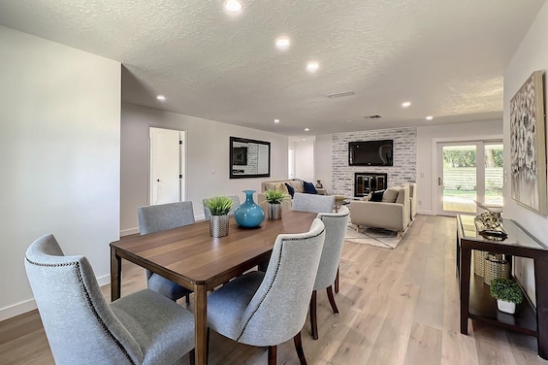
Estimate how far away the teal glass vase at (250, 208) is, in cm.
193.6
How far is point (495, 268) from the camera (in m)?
2.23
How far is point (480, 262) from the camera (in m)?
2.57
